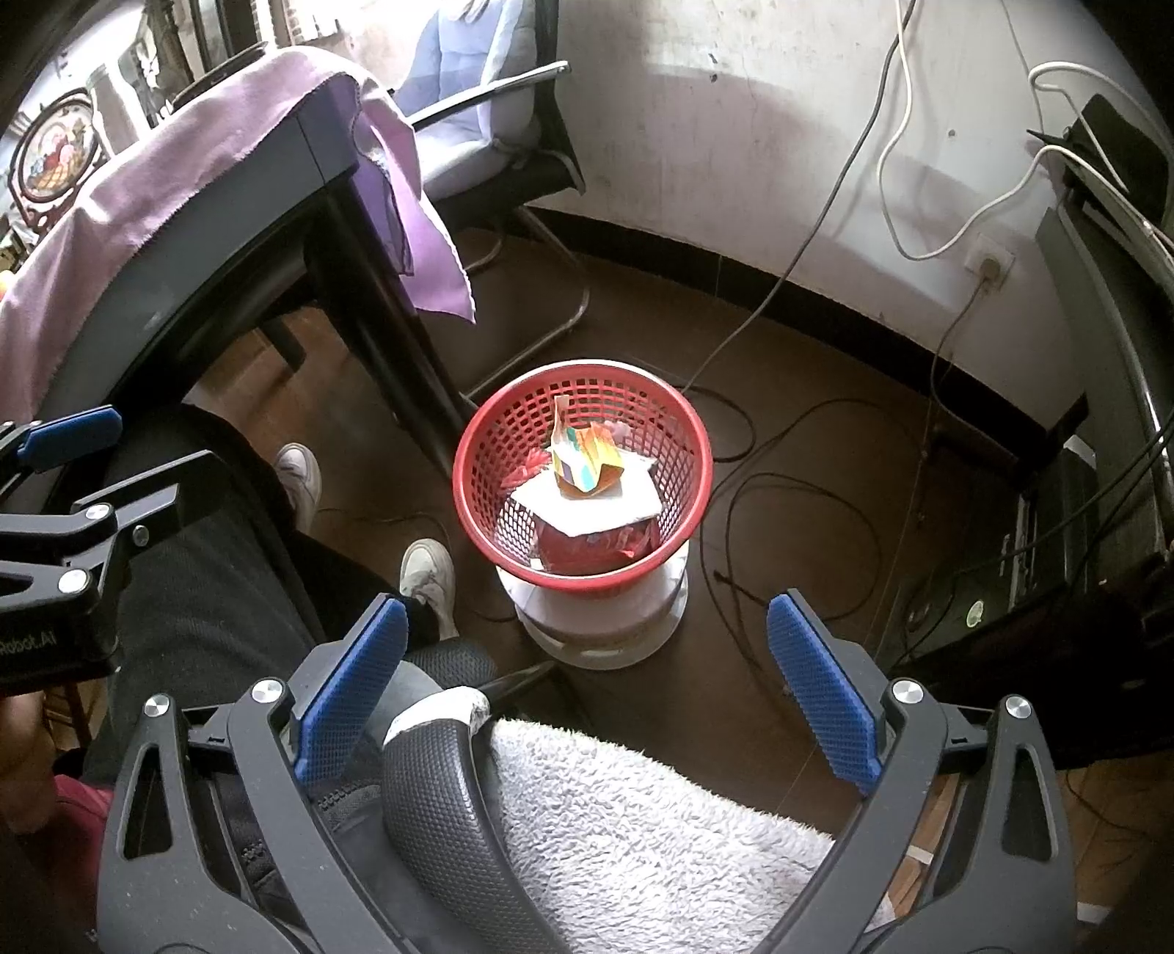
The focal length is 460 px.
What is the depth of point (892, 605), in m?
0.685
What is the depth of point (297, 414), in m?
1.012
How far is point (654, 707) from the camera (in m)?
0.655
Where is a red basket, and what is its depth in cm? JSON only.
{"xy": [515, 422], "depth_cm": 42.4}
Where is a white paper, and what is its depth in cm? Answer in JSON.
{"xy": [633, 498], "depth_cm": 38.0}
